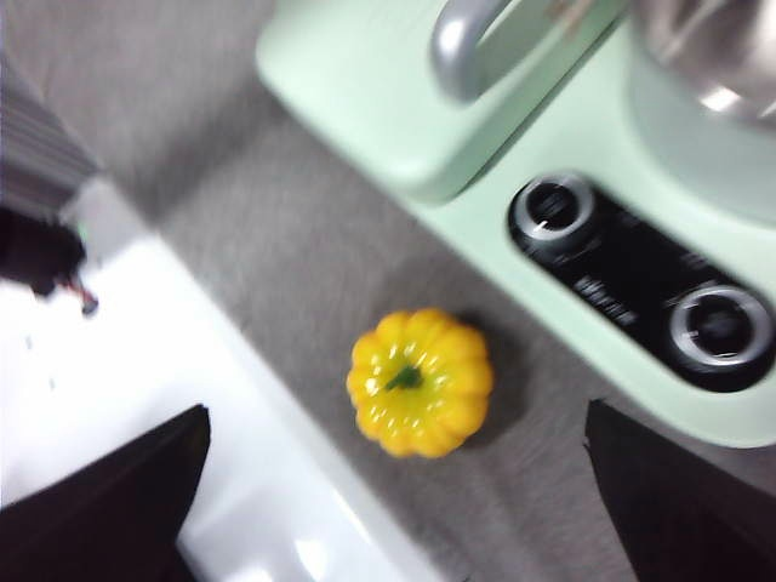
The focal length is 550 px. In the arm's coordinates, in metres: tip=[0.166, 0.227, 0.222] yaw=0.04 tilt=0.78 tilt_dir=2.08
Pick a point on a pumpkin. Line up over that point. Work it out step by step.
Pumpkin: pixel (421, 382)
Spot straight below the gripper: (545, 446)
Offset right in the image ≈ -0.052 m
Offset up in the image ≈ 0.029 m
Image right, in the arm's axes = (cos(yaw), sin(yaw)) = (cos(0.04), sin(0.04)) = (0.999, 0.040)
Image up, in the arm's axes = (-sin(yaw), cos(yaw)) = (-0.040, 0.999)
Move = offset right × image right + offset up × image up = -0.052 × (0.999, 0.040) + 0.029 × (-0.040, 0.999) = (-0.053, 0.027) m
Goal = tip + move = (0.166, 0.227) + (-0.053, 0.027) = (0.113, 0.254) m
Length of the move = √((-0.053)² + 0.027²) = 0.059 m
Lined up before the move (within 0.02 m)? 0.059 ≥ 0.02, so no
